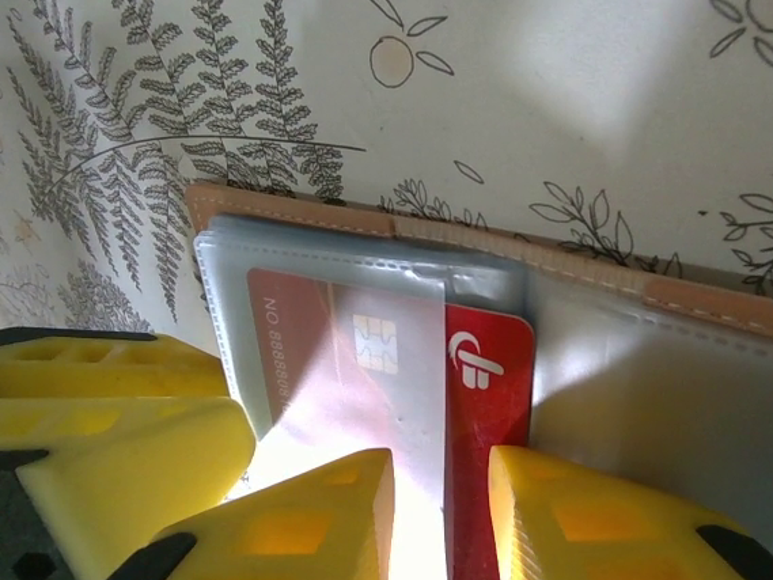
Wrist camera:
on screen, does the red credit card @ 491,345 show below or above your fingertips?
In the 2D image, the red credit card @ 491,345 is above the fingertips.
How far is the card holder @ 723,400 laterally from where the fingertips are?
3.6 centimeters right, roughly.
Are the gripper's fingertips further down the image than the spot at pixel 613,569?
No.
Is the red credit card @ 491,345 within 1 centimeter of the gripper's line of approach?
No.
